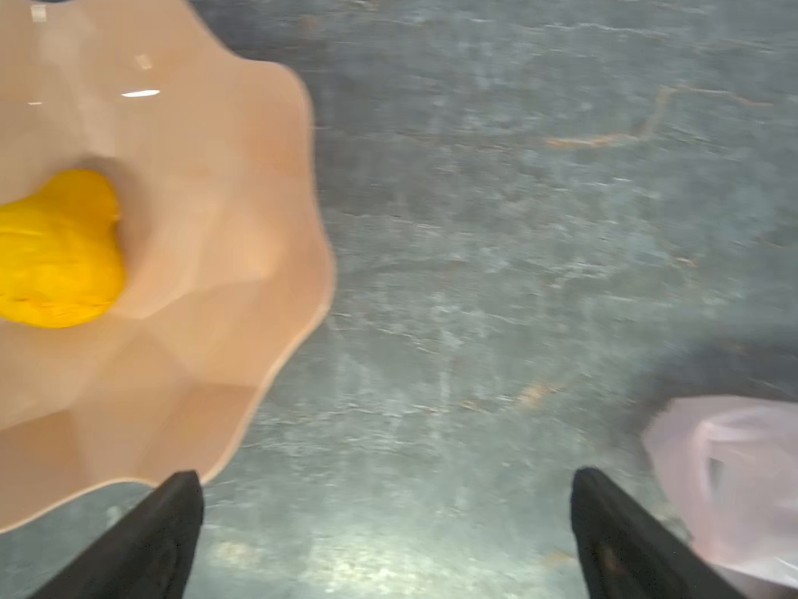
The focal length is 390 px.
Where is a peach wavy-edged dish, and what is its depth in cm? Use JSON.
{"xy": [238, 354], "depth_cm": 21.5}
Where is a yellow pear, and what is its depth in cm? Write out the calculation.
Pixel: (44, 252)
Opposite edges: (36, 191), (51, 328)
Size in the image = sqrt((51 - 36)^2 + (328 - 191)^2) = 138 px
Physical size ≈ 6.7 cm
Distance from the camera = focal length * physical size / size in the image = 390 * 6.7 / 138 = 18.9 cm
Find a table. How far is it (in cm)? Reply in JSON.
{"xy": [563, 189], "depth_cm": 27.7}
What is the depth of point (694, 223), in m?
0.286
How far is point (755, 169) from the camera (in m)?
0.295
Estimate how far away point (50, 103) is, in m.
0.218
